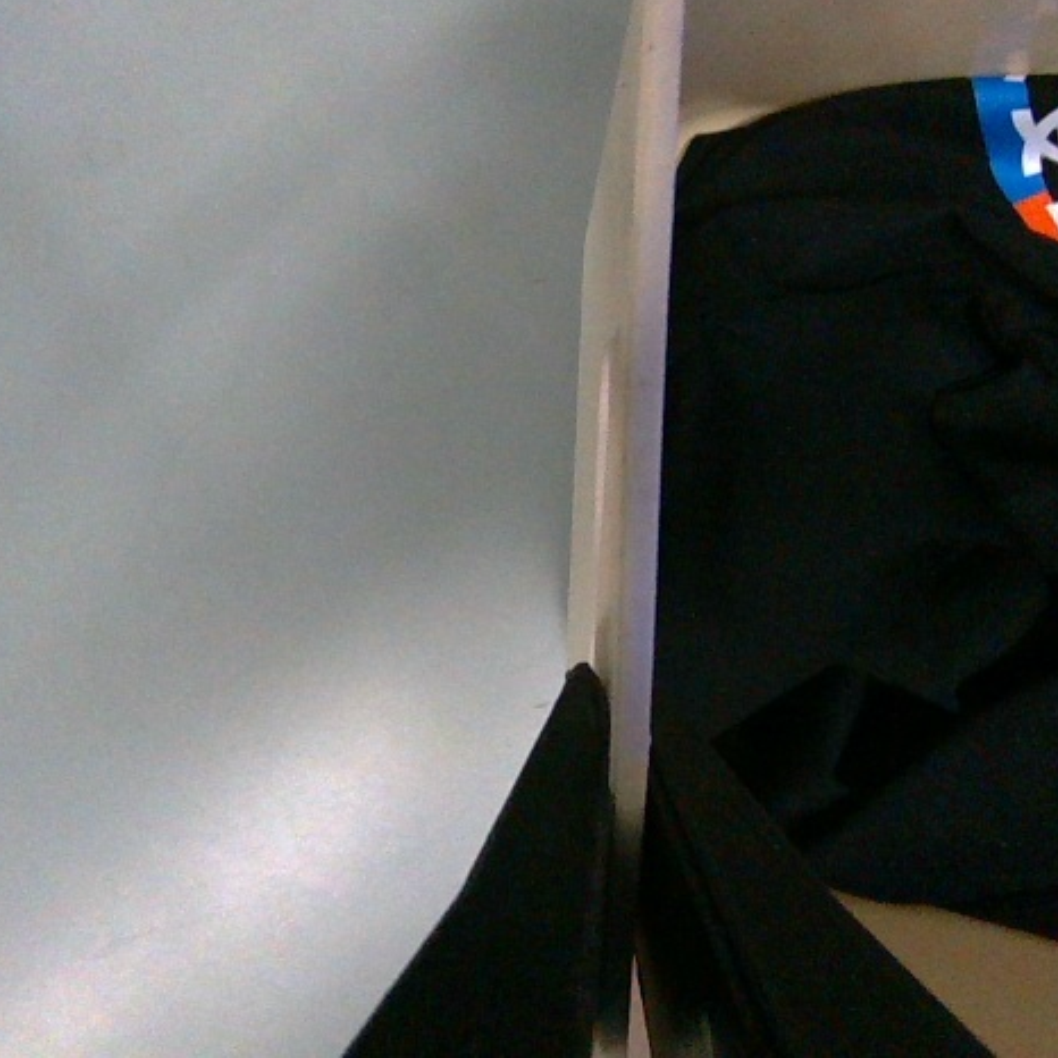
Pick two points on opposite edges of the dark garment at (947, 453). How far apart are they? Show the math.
Actual span ≈ 23.9 cm
Opposite edges: (947, 82), (947, 904)
Span in the image = 904 - 82 = 822 px
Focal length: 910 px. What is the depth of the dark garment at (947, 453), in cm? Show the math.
Distance = focal length * actual span / span in the image = 910 * 23.9 / 822 = 26.5 cm
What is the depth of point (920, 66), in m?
0.253
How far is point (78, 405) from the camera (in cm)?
32.5
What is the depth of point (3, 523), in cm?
32.9
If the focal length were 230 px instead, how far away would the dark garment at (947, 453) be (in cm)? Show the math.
Distance = focal length * actual span / span in the image = 230 * 23.9 / 822 = 6.7 cm
